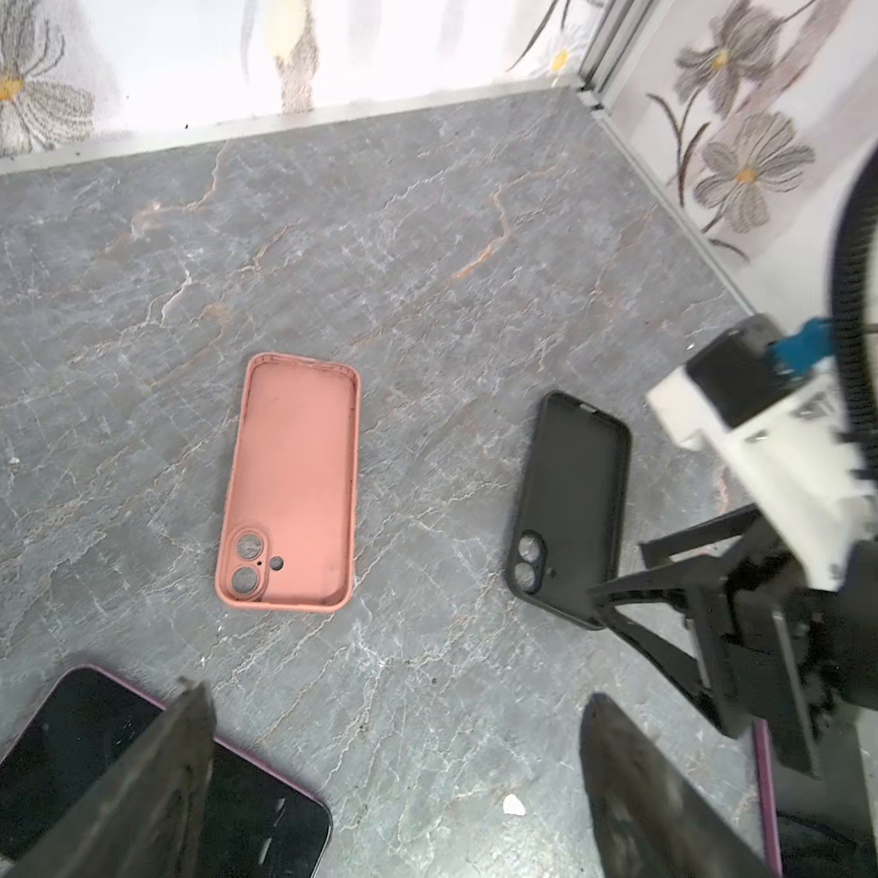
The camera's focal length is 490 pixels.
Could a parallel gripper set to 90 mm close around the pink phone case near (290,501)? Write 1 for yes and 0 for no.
1

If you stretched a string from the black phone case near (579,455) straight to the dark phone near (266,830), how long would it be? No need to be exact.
about 283 mm

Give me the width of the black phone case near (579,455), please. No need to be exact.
about 76 mm

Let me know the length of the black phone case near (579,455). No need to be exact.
about 149 mm

